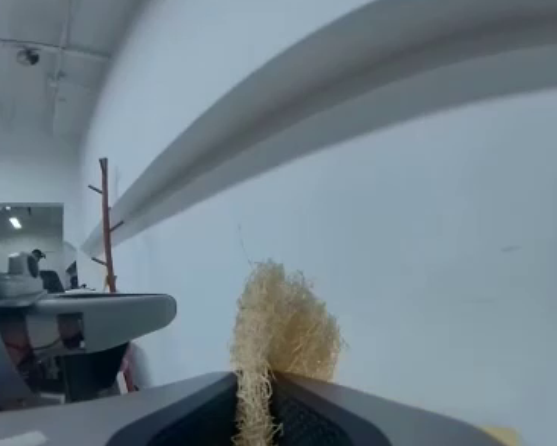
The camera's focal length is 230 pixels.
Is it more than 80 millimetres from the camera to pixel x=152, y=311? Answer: Yes
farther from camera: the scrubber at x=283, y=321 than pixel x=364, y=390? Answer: No
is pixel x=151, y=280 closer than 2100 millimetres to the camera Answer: Yes
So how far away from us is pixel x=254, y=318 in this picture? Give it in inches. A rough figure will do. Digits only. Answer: 4
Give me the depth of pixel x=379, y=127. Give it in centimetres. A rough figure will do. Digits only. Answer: 42
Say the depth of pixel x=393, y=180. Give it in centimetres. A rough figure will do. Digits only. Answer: 41
